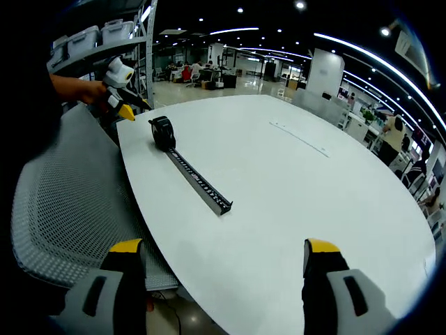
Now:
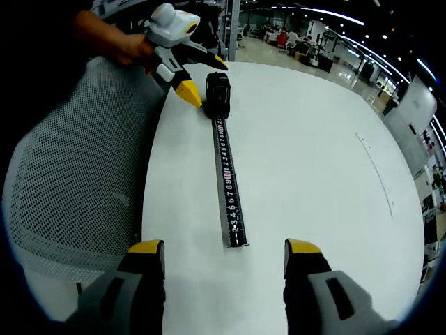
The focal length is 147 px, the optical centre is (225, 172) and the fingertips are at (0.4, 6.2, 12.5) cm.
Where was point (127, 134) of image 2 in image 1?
[104, 167]
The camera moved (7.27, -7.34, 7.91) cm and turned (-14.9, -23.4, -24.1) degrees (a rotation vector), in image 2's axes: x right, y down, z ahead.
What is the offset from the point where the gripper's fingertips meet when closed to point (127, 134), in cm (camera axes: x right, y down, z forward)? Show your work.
Match in image 1: (104, 167)
Lens distortion: too large to triangulate
Depth ~ 22.7 cm
Right of the camera ~ -18.4 cm
Down from the camera ~ -7.2 cm
From the fingertips = (right, down, depth) - fingertips = (-18.4, -7.2, 22.7) - (0.4, 6.2, 12.5) = (-18.8, -13.4, 10.2) cm
Between the fingers? no
